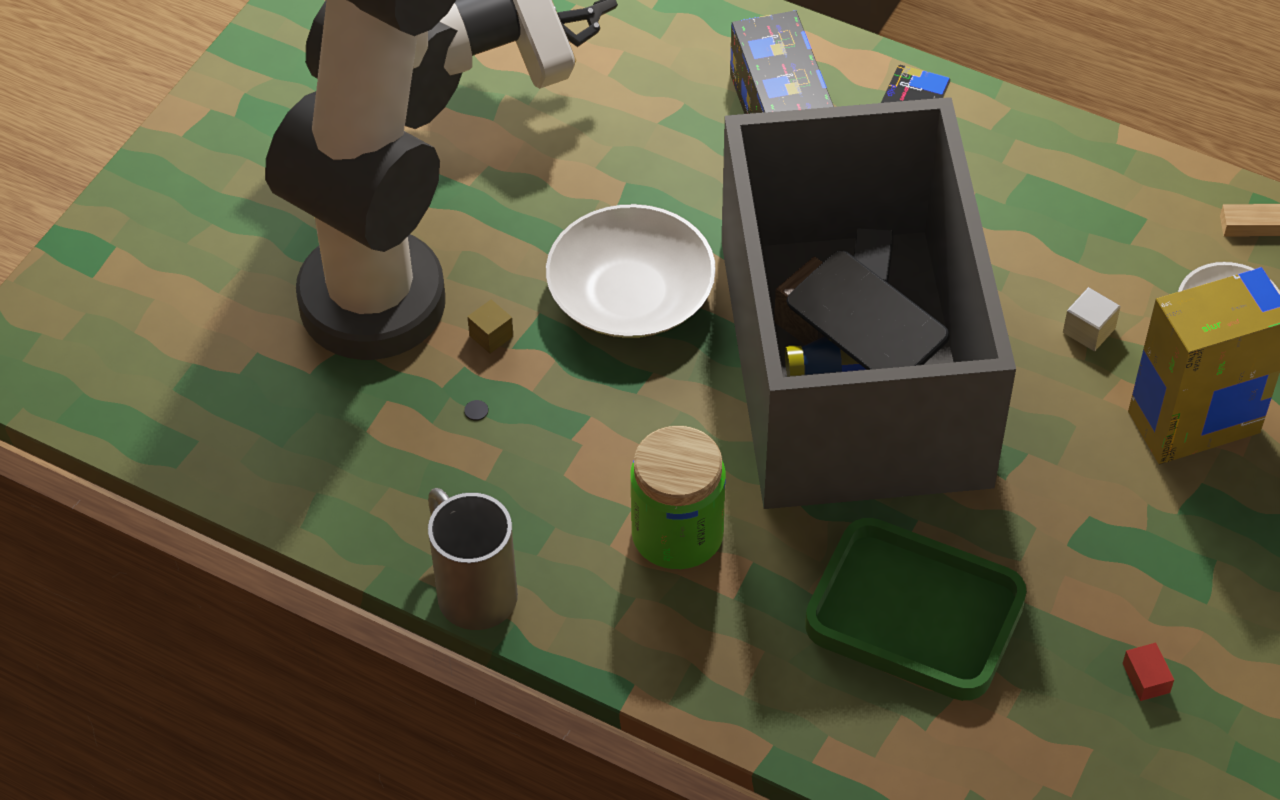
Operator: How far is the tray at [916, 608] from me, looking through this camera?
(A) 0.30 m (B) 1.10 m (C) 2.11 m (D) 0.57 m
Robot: (C) 2.11 m
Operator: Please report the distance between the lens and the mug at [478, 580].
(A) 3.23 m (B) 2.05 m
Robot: (B) 2.05 m
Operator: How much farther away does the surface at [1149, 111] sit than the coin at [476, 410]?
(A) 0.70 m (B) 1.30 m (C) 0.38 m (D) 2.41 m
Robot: (B) 1.30 m
